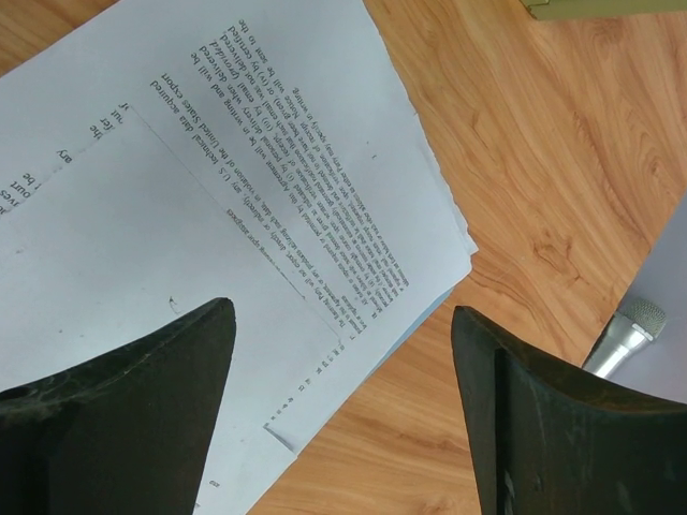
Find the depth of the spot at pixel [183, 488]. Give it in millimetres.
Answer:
Looks like 109 millimetres.
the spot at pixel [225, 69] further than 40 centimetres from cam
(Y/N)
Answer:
N
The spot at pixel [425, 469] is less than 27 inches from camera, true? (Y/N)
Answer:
Y
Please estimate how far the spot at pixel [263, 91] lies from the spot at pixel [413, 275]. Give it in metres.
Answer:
Estimated: 0.133 metres.
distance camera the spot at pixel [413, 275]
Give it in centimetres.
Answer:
It's about 26.5 centimetres away.
